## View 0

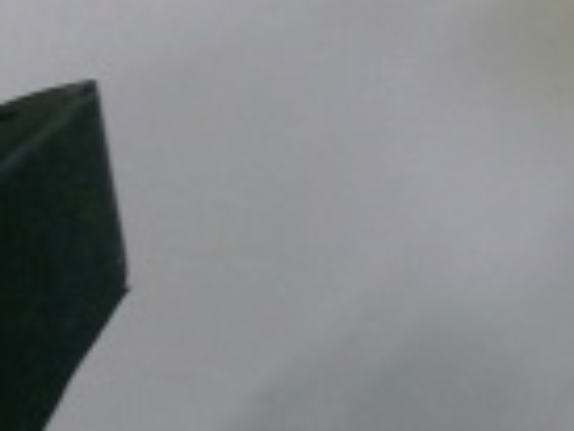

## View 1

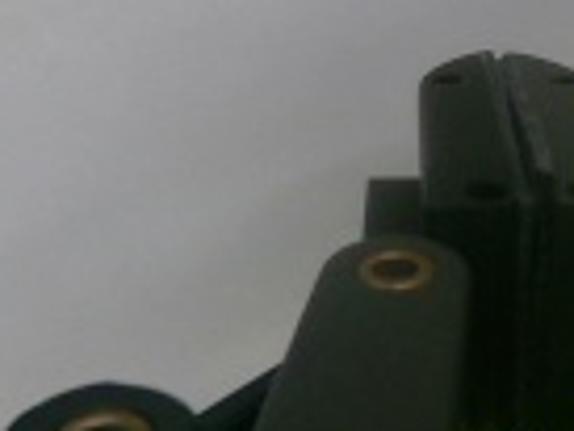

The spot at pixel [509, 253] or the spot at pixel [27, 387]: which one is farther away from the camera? spot at pixel [27, 387]
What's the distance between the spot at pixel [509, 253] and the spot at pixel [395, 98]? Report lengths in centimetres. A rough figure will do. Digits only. 12
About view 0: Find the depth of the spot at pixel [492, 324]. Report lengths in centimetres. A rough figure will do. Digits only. 14
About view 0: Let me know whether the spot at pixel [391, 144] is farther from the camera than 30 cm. No.
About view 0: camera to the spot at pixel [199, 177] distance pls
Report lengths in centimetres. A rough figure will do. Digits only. 16
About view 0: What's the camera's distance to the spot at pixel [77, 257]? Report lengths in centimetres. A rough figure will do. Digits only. 10
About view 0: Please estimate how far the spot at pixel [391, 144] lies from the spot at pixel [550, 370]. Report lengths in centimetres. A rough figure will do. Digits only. 5
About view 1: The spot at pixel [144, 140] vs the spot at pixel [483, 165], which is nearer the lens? spot at pixel [483, 165]
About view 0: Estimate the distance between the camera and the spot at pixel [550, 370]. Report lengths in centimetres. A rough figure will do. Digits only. 14
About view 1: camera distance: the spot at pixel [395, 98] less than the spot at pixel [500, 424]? No.
